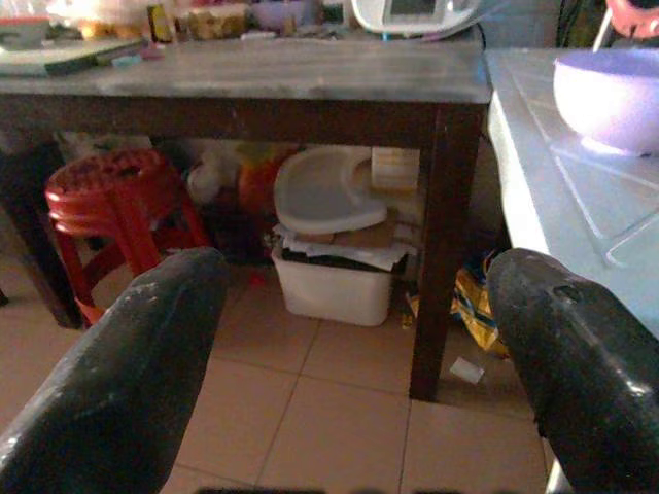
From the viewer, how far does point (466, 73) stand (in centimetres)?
58.5

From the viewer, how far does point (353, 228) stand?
102.7 cm

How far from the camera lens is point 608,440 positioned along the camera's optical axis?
0.06 metres

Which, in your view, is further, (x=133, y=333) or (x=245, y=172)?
(x=245, y=172)

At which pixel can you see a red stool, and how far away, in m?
(108, 196), 0.883 m

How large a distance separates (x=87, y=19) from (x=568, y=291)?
1143 mm

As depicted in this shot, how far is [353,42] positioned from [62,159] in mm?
969

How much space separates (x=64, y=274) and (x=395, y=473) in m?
0.93

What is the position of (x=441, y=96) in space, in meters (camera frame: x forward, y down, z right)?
(0.536, -0.190, 0.138)

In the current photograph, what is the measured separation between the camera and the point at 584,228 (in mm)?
242

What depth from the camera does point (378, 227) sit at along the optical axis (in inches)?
40.63

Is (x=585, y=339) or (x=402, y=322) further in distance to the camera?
(x=402, y=322)

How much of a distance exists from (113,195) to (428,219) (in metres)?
0.66

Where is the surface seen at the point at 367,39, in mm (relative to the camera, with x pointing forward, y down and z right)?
(856, -420, 70)

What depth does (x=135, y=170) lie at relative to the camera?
96.1cm

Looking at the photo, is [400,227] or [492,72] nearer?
[492,72]

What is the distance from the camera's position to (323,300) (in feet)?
3.52

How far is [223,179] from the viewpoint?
1283mm
